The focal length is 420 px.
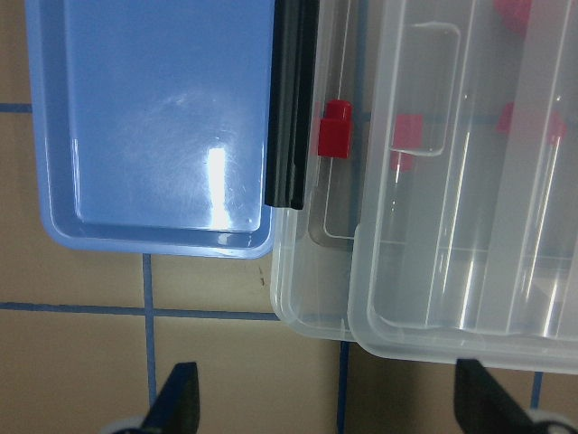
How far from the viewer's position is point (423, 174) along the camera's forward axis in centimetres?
46.3

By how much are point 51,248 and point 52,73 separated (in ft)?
0.652

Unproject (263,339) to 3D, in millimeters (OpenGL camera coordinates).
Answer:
(-34, -148, -513)

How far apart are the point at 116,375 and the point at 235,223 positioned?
25.4cm

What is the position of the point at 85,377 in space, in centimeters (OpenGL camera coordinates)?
(-26.3, -20.2, -53.3)

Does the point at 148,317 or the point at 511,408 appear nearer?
the point at 511,408

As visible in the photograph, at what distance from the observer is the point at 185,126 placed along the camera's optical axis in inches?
18.09

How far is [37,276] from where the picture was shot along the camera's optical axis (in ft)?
1.656

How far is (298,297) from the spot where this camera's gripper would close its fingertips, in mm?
161

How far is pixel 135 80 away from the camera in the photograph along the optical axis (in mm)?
451

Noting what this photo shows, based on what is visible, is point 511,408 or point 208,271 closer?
point 511,408

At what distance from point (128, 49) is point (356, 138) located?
0.261 m

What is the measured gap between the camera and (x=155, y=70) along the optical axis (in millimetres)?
448

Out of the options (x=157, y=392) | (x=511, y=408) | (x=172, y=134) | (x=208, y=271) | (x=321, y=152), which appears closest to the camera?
(x=511, y=408)

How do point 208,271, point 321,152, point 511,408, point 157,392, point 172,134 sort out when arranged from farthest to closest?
point 157,392 → point 208,271 → point 172,134 → point 321,152 → point 511,408

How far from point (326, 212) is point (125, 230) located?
0.755ft

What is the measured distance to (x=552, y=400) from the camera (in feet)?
1.703

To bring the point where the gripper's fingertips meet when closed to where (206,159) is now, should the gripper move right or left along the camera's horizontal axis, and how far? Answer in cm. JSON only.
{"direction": "left", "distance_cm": 10.7}

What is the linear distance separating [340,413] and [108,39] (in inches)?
20.25

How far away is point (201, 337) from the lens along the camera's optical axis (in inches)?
20.29

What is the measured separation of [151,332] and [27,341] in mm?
160

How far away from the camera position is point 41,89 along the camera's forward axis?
431 mm

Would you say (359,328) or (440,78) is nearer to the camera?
(359,328)

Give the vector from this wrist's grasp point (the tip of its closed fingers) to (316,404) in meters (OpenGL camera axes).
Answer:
(0.019, -0.178, -0.370)

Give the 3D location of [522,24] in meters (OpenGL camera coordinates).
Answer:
(0.235, 0.197, -0.425)

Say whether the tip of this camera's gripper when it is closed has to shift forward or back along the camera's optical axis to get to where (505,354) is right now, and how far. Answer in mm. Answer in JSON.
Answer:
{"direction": "forward", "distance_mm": 155}

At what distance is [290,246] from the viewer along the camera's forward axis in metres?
0.307
